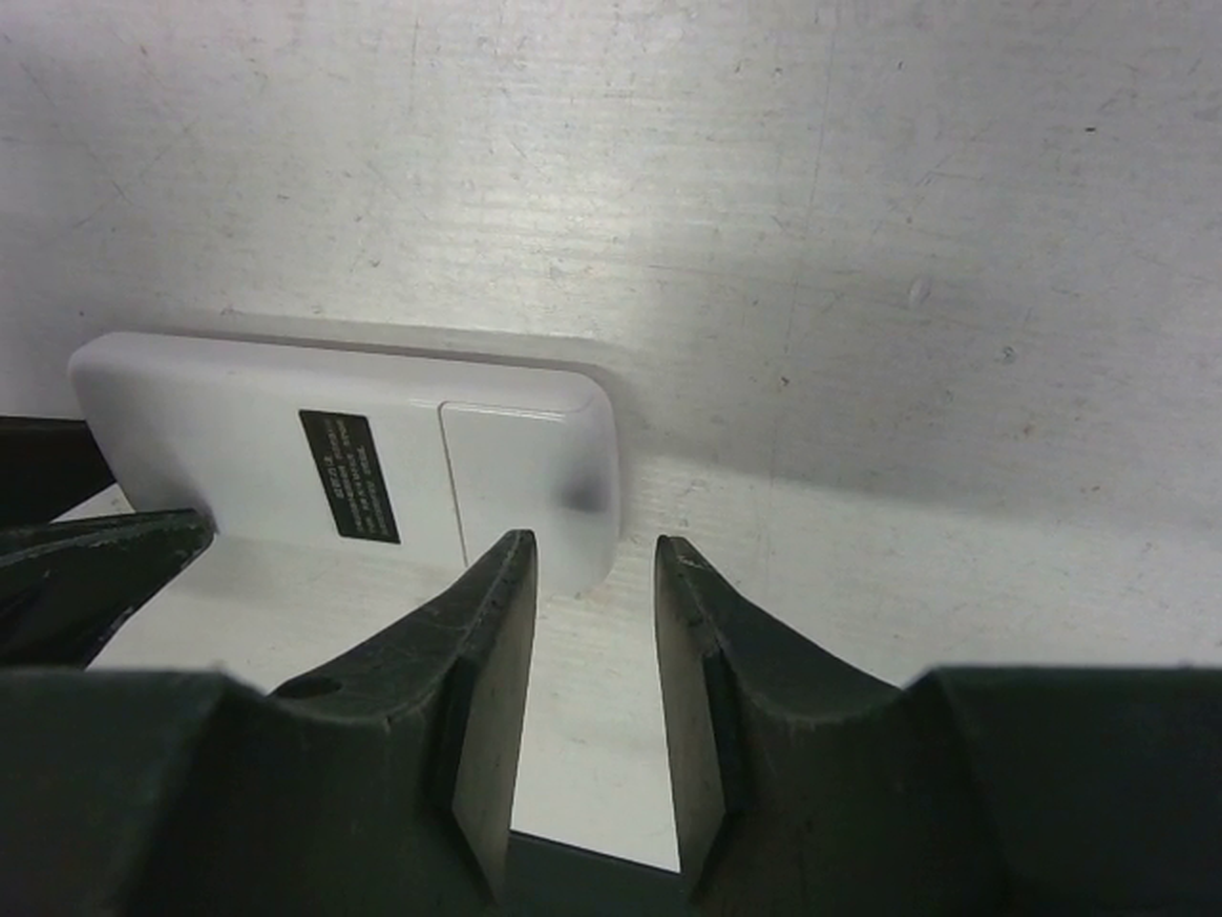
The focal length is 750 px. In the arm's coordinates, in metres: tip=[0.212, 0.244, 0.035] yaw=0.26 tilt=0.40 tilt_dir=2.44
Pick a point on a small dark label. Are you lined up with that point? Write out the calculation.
Small dark label: at (340, 438)
Spot straight below the gripper: (607, 513)
Gap right in the image ~ -0.060 m
Gap up in the image ~ 0.010 m
Image right, in the arm's axes = (cos(yaw), sin(yaw)) = (cos(0.26), sin(0.26)) = (0.966, 0.257)
Image up, in the arm's axes = (-sin(yaw), cos(yaw)) = (-0.257, 0.966)
Move = gap right * image right + gap up * image up = -0.060 * (0.966, 0.257) + 0.010 * (-0.257, 0.966) = (-0.061, -0.006) m
Goal = tip + move = (0.212, 0.244) + (-0.061, -0.006) = (0.151, 0.238) m
Distance to move = sqrt((-0.061)**2 + (-0.006)**2) = 0.061 m
Lined up (within 0.02 m)? 0.061 >= 0.02, so no
